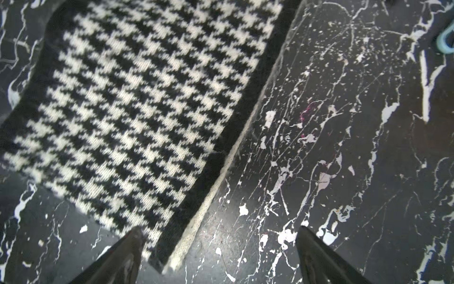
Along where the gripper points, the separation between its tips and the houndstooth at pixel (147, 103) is 10.6 centimetres.
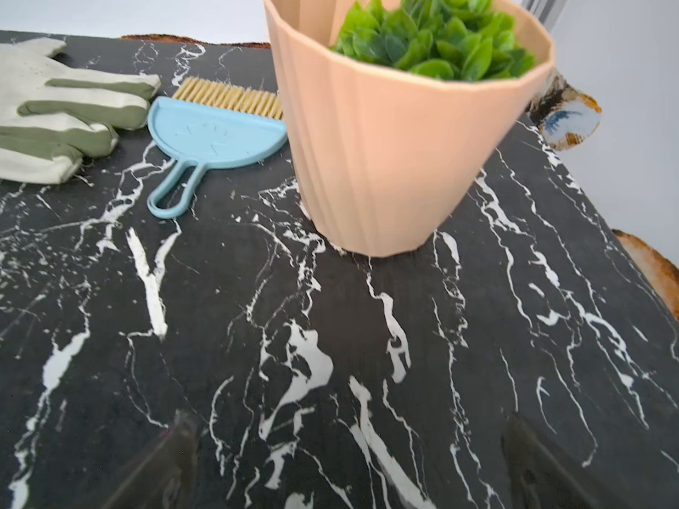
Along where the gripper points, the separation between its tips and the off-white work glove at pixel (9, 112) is 20.3 centimetres.
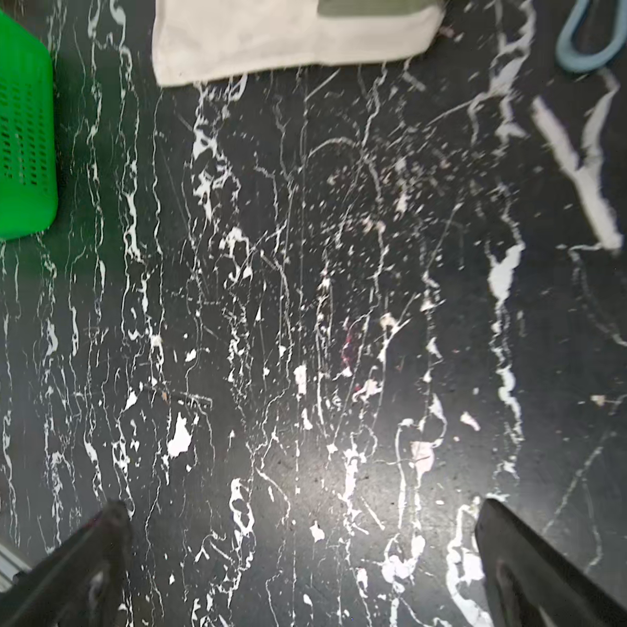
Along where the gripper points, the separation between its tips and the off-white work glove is 24.2 centimetres.
